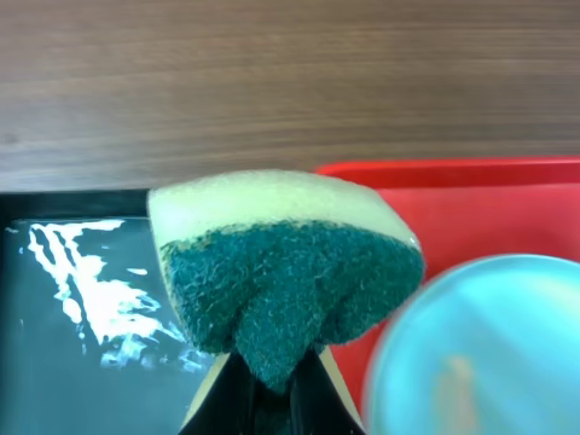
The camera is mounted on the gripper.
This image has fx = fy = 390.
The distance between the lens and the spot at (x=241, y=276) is 0.07 metres.
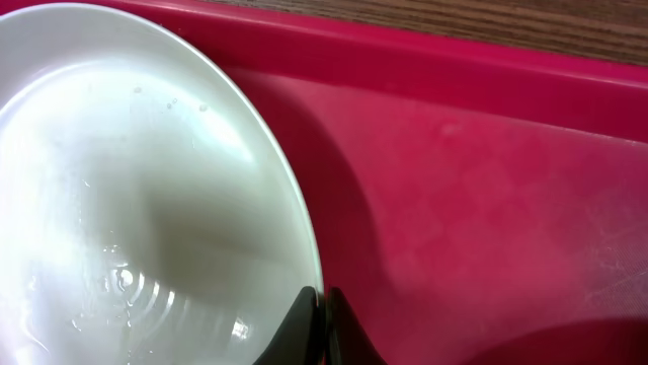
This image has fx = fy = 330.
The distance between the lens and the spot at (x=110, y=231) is 0.12 metres.
